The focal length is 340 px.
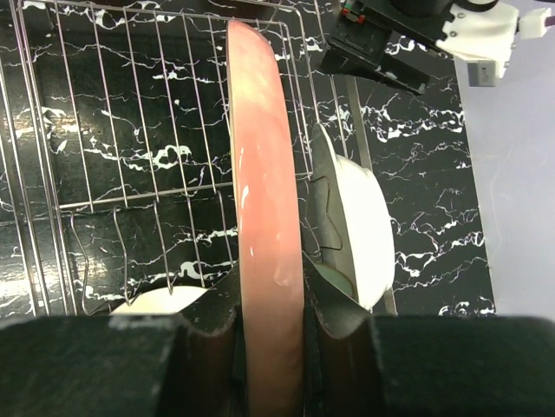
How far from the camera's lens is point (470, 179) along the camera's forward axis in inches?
23.85

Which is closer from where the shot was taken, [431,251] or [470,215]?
[431,251]

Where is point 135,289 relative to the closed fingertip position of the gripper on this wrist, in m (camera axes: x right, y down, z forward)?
(-0.149, 0.061, 0.203)

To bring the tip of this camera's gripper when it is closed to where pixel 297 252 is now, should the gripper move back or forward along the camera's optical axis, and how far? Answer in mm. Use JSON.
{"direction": "back", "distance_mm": 66}

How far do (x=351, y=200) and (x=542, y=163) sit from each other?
0.439 metres

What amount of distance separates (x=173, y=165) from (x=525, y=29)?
14.09 inches

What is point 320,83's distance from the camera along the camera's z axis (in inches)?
18.66

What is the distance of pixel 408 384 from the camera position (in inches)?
1.19

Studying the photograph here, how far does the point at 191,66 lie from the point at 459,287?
53.5 centimetres

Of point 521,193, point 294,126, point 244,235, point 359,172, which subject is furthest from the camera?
point 521,193

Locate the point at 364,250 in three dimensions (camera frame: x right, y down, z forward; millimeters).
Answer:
(62, 28, 252)

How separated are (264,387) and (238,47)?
88 millimetres

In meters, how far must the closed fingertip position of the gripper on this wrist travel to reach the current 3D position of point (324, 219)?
0.257

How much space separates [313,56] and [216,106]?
16.7cm

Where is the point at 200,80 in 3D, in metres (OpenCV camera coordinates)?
(-0.094, -0.155, 0.398)

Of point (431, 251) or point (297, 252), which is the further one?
point (431, 251)

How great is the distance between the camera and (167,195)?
0.373 meters

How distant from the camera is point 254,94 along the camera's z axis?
0.088 m

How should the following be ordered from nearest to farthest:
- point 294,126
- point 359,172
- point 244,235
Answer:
1. point 244,235
2. point 359,172
3. point 294,126

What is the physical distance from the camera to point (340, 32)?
0.295 metres

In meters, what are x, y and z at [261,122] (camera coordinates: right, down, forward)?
(-0.005, -0.023, 0.086)

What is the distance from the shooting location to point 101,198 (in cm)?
34.3

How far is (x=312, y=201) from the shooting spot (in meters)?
0.454

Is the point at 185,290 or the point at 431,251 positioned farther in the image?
the point at 431,251

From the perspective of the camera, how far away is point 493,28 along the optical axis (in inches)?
10.99

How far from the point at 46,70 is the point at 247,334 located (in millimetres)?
376

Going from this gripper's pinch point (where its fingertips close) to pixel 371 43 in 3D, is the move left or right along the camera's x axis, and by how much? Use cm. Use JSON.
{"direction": "right", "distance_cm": 8.1}
